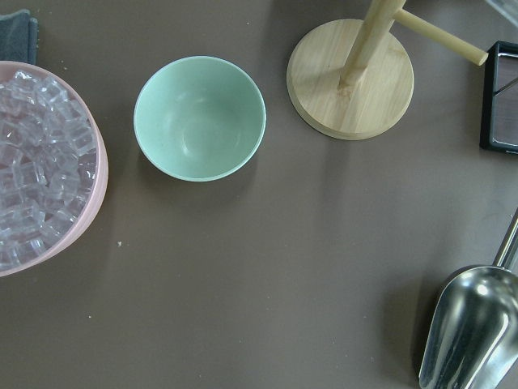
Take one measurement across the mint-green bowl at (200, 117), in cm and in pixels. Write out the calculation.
Actual size ≈ 13.5 cm
Edge pixels: (133, 119), (265, 119)
Size in pixels = 265 - 133 = 132 px
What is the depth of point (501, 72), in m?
0.447
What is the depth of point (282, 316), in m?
0.404
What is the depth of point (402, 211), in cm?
42.6
